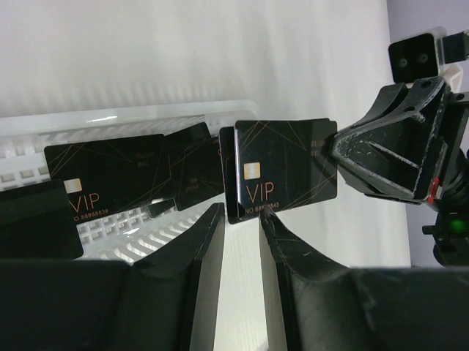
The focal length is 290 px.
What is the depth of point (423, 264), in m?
0.750
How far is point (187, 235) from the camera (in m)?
0.100
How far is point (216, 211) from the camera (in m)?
0.129
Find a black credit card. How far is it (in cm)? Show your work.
Position in the image: (111, 177)
Opposite edges: (65, 184), (168, 166)
Size in the image = √((168 - 65)² + (184 - 166)²) = 105 px
True size ≈ 7.6 cm
Depth = focal length × true size / size in the image = 290 × 7.6 / 105 = 21.0 cm
